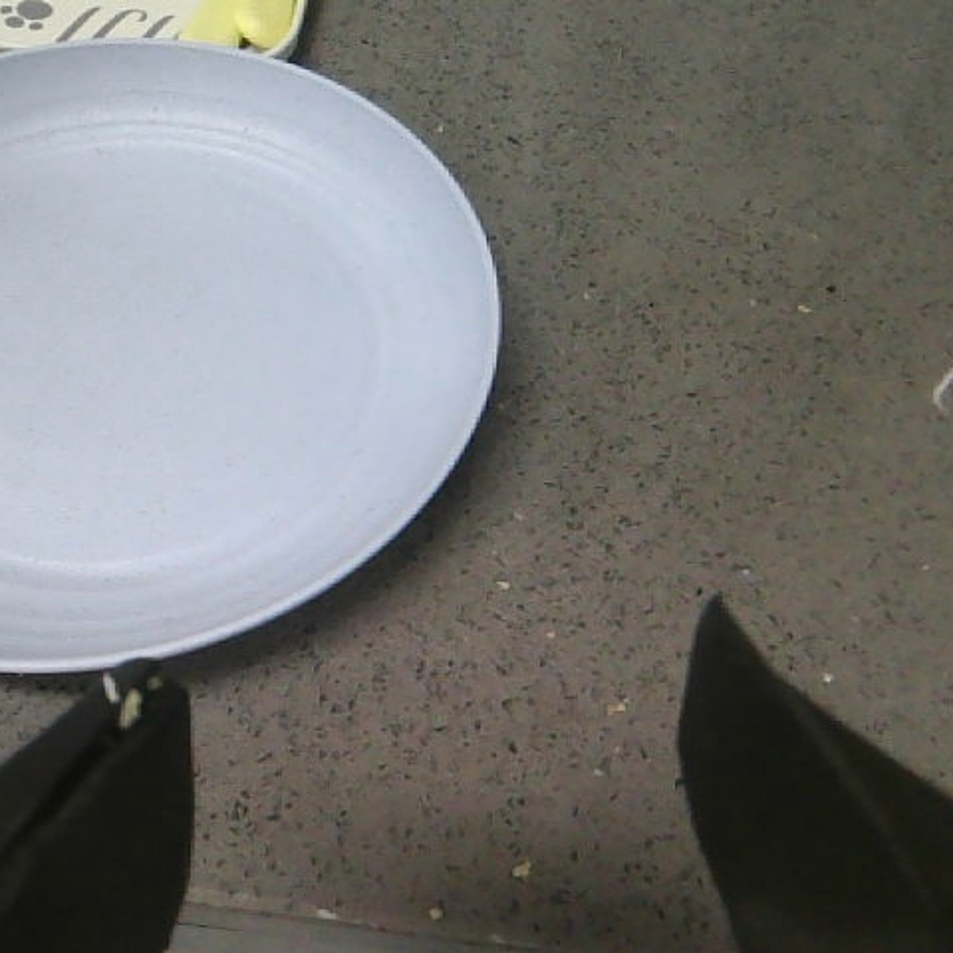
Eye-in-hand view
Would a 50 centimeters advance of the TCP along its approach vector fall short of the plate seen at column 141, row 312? no
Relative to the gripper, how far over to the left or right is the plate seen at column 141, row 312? left by 9.1 centimeters
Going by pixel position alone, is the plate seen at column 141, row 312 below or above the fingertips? above
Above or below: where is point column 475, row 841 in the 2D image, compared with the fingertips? below
